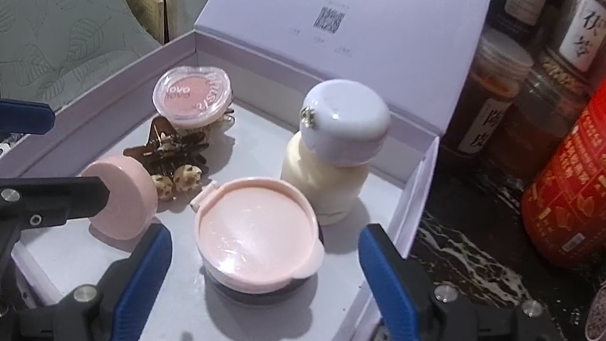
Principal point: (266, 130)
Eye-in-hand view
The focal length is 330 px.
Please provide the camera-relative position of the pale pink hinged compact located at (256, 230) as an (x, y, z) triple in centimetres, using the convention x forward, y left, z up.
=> [15.2, 0.4, -4.2]
